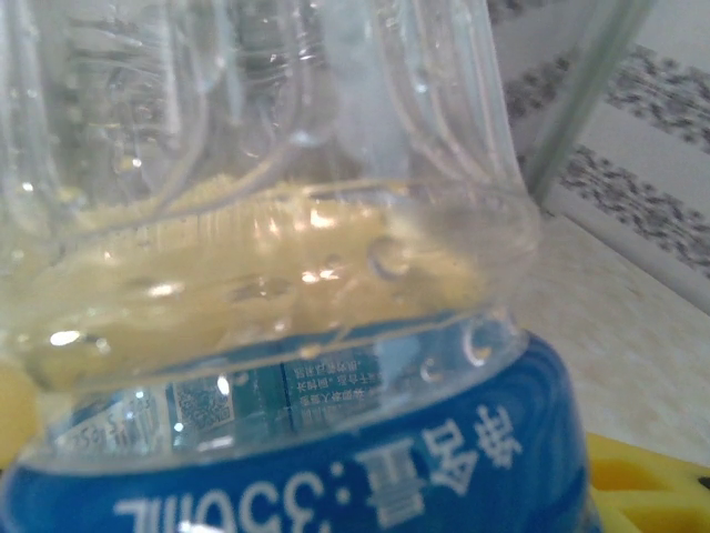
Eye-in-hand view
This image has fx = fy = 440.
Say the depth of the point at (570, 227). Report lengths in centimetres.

63.4 cm or so.

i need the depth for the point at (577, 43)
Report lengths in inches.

18.3 in.

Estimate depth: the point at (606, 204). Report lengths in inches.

Depth: 23.4 in.

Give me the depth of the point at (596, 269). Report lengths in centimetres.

That's 58.8 cm.

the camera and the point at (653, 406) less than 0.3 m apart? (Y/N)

N

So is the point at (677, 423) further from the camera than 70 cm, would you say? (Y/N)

N

